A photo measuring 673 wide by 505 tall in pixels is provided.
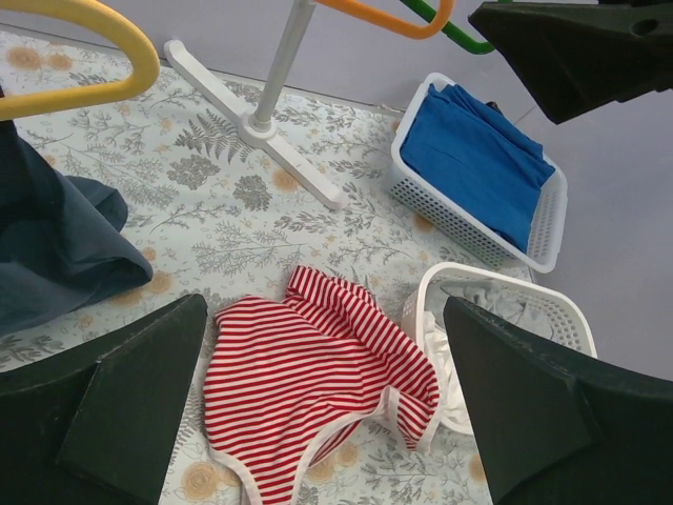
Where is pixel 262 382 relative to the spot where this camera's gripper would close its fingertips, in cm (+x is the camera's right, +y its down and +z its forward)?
(-7.7, 13.2, 34.1)

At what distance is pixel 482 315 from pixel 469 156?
0.687 m

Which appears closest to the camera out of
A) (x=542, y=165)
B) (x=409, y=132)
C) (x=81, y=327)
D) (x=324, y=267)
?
(x=81, y=327)

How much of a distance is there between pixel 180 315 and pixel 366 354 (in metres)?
0.438

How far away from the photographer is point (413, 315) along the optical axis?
578mm

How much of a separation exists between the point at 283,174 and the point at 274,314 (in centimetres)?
24.4

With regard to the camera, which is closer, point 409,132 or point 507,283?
point 507,283

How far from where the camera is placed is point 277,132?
2.162 feet

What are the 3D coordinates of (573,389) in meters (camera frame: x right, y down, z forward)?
(0.044, 0.024, 0.072)

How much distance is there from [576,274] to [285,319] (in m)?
0.597

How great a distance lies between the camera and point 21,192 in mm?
250

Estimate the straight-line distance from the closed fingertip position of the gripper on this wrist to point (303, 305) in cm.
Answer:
40.4

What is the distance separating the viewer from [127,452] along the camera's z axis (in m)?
0.094

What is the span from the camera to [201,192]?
59.1 cm

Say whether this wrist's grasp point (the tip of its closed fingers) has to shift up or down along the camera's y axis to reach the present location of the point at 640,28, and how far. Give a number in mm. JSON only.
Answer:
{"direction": "up", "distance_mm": 119}

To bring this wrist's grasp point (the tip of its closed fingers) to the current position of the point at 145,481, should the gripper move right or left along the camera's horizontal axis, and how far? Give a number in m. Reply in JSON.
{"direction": "left", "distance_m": 0.045}

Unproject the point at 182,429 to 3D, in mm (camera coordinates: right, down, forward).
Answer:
(-169, 201, 474)

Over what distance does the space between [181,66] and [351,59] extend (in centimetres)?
28.5

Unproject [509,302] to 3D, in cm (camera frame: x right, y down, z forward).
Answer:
(28.9, 7.4, 65.5)

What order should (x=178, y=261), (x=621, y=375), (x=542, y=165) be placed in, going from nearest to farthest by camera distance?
1. (x=621, y=375)
2. (x=178, y=261)
3. (x=542, y=165)

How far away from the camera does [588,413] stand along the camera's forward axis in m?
0.068

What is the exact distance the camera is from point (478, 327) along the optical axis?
0.118m

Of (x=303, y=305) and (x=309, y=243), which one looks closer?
(x=303, y=305)

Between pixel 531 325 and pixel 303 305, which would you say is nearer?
pixel 303 305

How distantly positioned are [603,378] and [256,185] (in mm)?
593

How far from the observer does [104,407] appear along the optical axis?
0.276ft

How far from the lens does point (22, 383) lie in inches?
2.77
